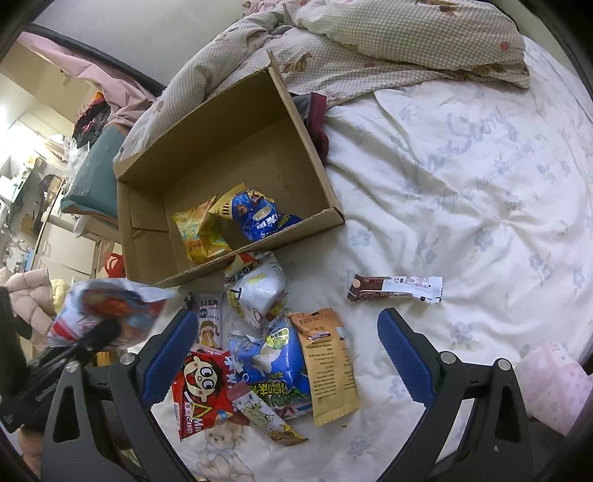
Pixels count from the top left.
the depth at the orange sachet at (329, 362)?
[a] 5.3 cm
[b] 17.4 cm
[c] 9.6 cm
Answer:
[b]
the depth at the dark blue bag at (259, 218)?
[a] 16.0 cm
[b] 25.1 cm
Answer:
[b]
the depth at the pink-topped stick at (259, 415)?
[a] 17.7 cm
[b] 8.7 cm
Answer:
[a]
the depth at the red candy bag at (199, 392)?
[a] 8.7 cm
[b] 17.7 cm
Answer:
[b]
the depth at the spot at pixel (121, 111)?
[a] 67.8 cm
[b] 25.5 cm
[c] 110.5 cm
[d] 41.6 cm
Answer:
[a]
the depth at the slim white stick at (209, 319)?
[a] 17.2 cm
[b] 27.8 cm
Answer:
[b]
What's the camera depth reading for the bed at (462, 178)?
[a] 17.8 cm
[b] 82.3 cm
[c] 38.2 cm
Answer:
[a]
